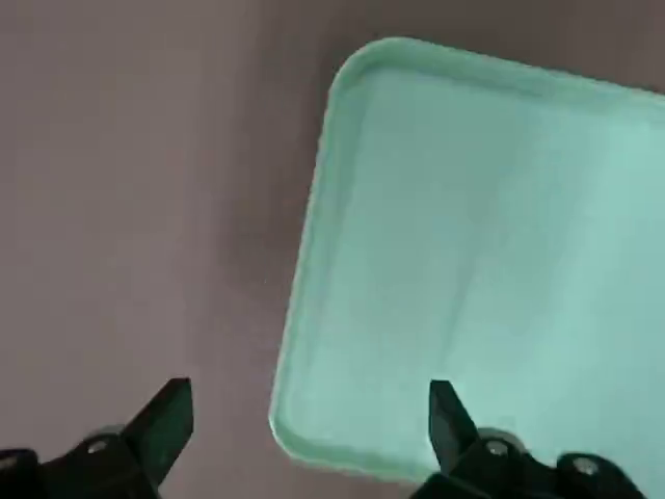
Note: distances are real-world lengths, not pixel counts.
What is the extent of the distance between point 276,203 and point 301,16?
0.340 ft

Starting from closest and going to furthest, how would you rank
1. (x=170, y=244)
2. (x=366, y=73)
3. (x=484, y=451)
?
(x=484, y=451) → (x=366, y=73) → (x=170, y=244)

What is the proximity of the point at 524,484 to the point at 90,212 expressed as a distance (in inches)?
10.08

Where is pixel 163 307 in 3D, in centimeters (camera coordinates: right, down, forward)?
(-10.8, 3.3, 25.5)

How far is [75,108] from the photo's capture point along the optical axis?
230 millimetres

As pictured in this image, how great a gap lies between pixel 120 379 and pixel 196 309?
0.075 meters

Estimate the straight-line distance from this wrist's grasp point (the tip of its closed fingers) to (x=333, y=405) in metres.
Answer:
0.123

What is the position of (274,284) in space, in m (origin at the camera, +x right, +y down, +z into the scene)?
(-0.037, 0.018, 0.251)

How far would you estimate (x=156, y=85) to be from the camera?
22.8cm

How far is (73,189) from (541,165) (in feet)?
0.912

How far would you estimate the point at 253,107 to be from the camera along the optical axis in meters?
0.230

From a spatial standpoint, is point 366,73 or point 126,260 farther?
point 126,260

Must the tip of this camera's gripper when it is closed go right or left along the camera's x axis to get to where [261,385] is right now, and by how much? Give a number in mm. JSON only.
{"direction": "left", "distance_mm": 40}

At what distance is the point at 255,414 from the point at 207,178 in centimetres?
15.8

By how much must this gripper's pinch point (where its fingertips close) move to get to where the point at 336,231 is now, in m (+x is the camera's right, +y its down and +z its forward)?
(0.009, -0.065, 0.088)

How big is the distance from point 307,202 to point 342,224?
0.025m

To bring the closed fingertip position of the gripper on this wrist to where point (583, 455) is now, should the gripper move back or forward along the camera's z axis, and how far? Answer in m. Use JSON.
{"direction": "back", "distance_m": 0.063}

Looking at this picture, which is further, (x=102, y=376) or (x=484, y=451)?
(x=102, y=376)

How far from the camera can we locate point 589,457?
0.294 feet

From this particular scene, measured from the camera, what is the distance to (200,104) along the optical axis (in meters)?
0.230

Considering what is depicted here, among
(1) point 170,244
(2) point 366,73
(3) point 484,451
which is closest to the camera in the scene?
(3) point 484,451

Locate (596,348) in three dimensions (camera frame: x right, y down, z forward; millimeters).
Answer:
(169, 60, 257)

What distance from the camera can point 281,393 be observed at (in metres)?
0.267

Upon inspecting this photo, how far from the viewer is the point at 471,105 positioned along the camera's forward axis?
228mm

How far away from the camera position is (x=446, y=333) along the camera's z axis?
25.6 centimetres

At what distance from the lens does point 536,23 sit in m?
0.219

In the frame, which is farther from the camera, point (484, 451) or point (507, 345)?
point (507, 345)
